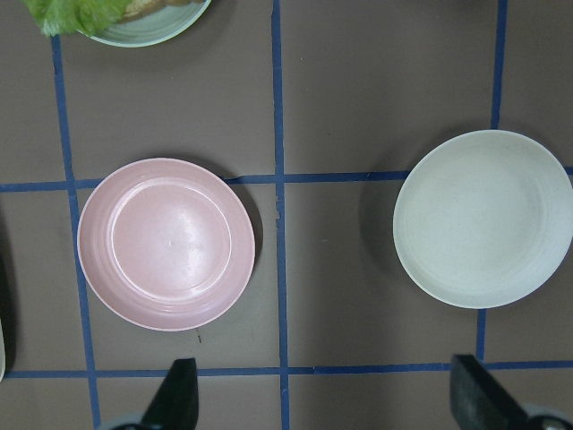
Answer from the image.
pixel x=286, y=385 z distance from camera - 20.6 in.
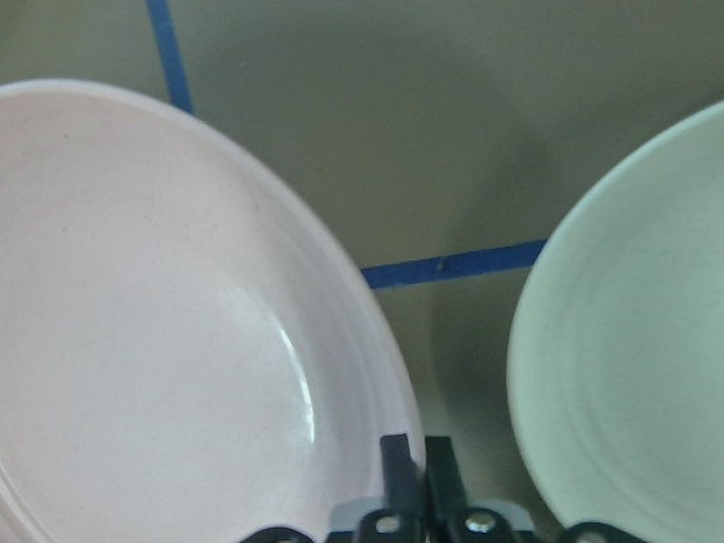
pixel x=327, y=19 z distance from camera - 9.4 in.
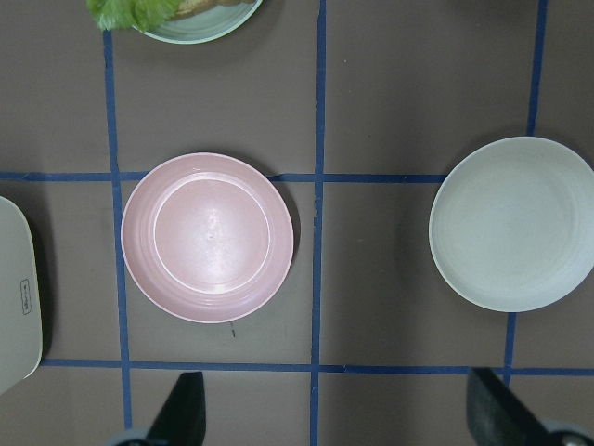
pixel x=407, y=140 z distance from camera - 19.7 in.
